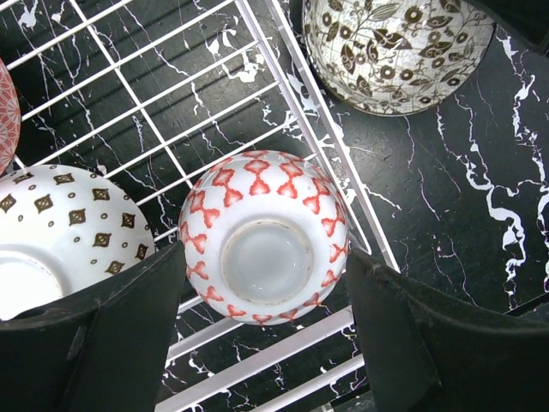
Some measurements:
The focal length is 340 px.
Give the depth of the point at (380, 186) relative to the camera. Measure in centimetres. Around 28 centimetres
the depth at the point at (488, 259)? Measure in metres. Around 0.31 metres
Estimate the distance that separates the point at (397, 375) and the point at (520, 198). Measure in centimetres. Around 29 centimetres
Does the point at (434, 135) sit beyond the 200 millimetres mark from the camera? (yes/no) Yes
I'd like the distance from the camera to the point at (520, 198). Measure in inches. Around 12 inches
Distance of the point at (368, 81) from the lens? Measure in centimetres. Around 23 centimetres
